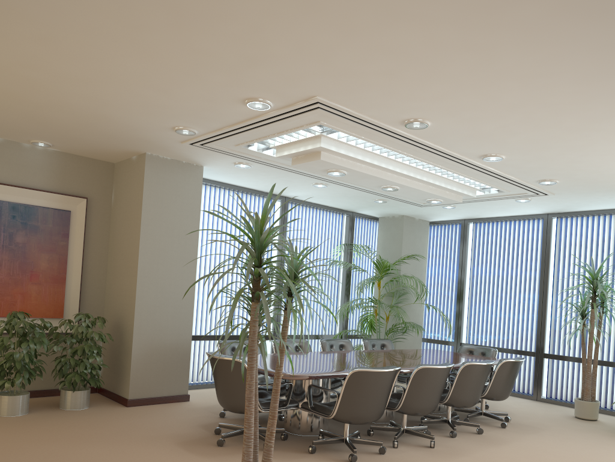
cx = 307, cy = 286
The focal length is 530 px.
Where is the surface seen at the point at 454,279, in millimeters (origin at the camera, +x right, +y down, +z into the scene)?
(2763, -150, 9967)

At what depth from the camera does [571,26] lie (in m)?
2.92

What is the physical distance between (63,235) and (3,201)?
2.47ft

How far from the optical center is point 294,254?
2928 millimetres

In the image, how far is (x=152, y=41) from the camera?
3.44m

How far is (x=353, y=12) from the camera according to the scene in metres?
2.93

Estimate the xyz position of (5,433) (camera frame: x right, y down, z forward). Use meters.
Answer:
(-2.81, 1.36, 4.93)

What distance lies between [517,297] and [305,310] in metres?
3.62

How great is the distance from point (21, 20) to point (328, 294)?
6857 millimetres

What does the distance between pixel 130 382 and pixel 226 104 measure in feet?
11.6

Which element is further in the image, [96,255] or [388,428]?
[96,255]

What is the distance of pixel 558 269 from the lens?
28.2 ft

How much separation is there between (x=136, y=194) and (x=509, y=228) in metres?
6.27

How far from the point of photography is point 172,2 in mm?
2945

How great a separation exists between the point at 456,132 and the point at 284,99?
164 centimetres

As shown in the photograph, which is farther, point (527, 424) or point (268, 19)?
point (527, 424)

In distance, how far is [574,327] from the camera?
8290mm

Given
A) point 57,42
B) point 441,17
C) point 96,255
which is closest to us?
point 441,17

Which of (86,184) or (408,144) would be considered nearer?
(408,144)

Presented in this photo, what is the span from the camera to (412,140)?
5.16 meters

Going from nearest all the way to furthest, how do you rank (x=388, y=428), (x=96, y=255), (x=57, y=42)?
(x=57, y=42)
(x=388, y=428)
(x=96, y=255)

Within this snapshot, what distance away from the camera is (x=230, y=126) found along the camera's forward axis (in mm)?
5110

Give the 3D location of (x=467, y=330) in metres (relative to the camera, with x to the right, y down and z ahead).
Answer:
(2.93, 0.79, 9.69)
